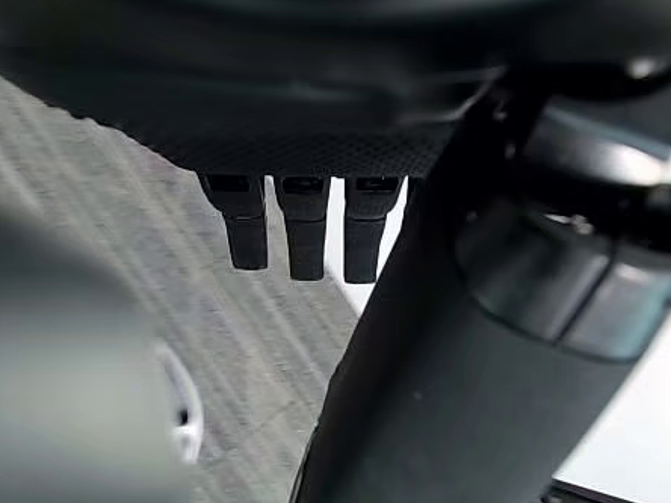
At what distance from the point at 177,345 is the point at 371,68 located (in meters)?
0.58

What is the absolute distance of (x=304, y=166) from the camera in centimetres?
8.5

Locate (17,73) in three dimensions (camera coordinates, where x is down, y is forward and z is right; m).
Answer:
(-0.023, 0.061, -0.041)

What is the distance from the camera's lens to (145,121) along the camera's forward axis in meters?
0.07

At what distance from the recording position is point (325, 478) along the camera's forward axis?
0.06 m

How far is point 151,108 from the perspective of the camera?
0.208 ft

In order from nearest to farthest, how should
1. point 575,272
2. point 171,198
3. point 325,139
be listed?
point 575,272 < point 325,139 < point 171,198

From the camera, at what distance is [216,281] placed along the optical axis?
2.000 ft

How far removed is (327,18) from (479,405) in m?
0.04

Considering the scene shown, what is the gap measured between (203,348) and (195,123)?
22.09 inches

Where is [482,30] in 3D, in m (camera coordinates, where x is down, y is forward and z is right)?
(-0.021, 0.047, 0.014)

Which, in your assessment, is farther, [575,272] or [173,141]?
[173,141]

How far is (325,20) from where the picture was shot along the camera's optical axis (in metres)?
0.05

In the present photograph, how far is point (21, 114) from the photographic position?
0.58 metres

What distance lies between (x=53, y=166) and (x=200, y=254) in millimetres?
203

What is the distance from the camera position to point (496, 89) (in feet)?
0.17

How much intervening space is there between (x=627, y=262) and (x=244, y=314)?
596 millimetres

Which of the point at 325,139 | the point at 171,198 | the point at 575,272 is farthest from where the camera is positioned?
the point at 171,198

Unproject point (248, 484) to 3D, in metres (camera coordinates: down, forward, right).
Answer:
(0.311, 0.568, -0.116)

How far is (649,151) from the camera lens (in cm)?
4.8

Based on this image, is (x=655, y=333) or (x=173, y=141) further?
(x=173, y=141)

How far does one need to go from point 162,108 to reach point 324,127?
0.86 inches
